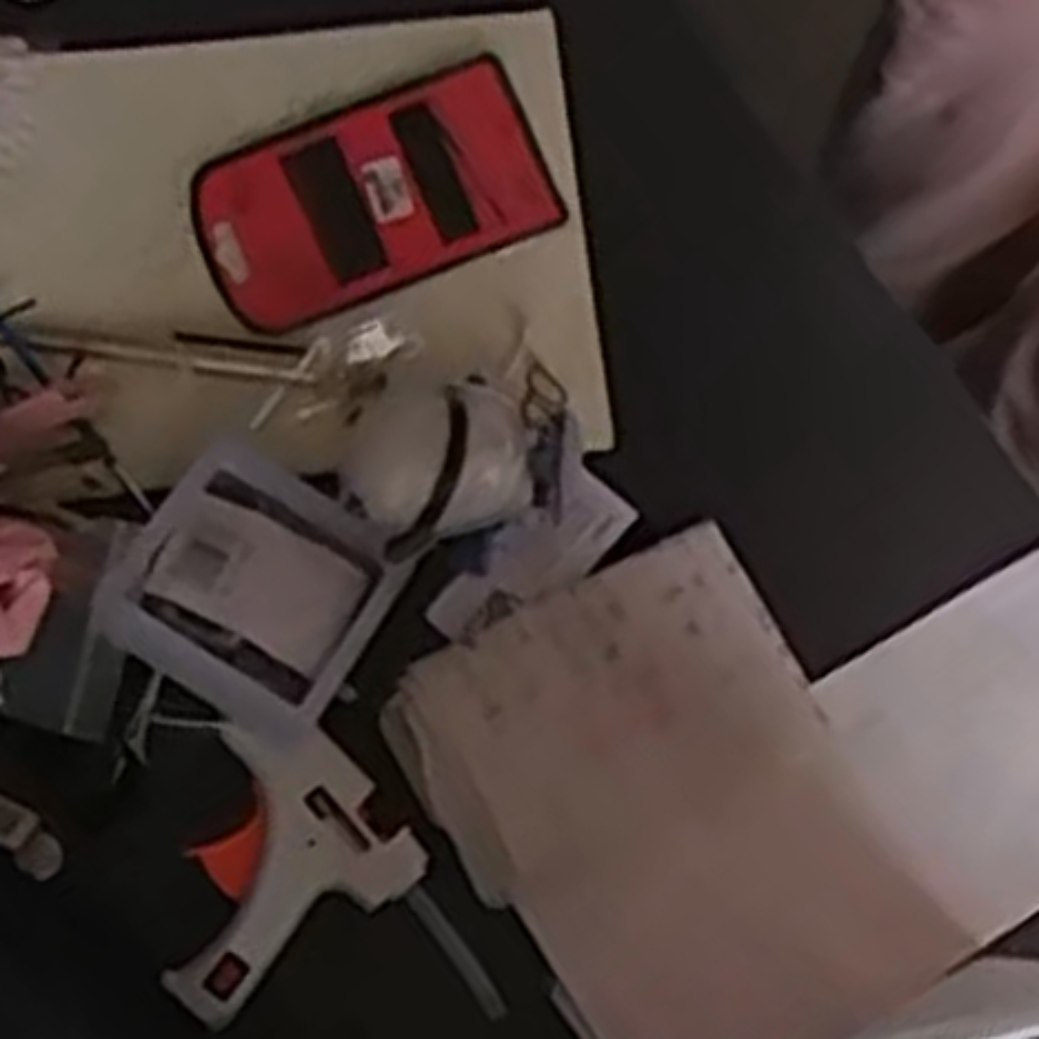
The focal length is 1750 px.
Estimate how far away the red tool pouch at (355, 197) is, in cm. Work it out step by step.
Edges: (206, 270), (535, 132)
Actual span ≈ 14.4 cm
Span in the image = √((535 − 206)² + (270 − 132)²) = 357 px
Distance = focal length × actual span / span in the image = 1750 × 14.4 / 357 = 70.6 cm
